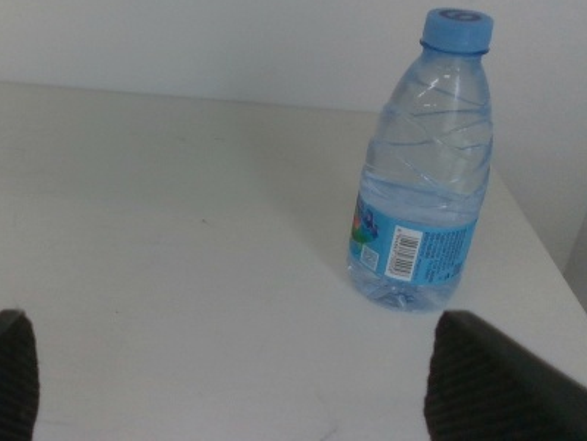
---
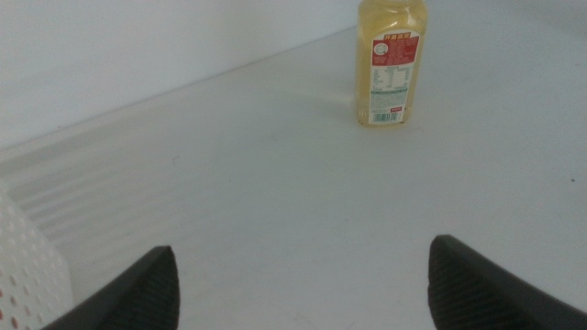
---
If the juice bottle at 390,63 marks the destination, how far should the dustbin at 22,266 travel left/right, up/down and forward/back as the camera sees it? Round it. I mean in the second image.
right: 29 centimetres, up: 17 centimetres, forward: 8 centimetres
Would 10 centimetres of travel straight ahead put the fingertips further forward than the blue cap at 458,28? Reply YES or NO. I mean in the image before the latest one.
NO
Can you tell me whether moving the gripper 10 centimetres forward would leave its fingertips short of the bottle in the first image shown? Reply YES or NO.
YES
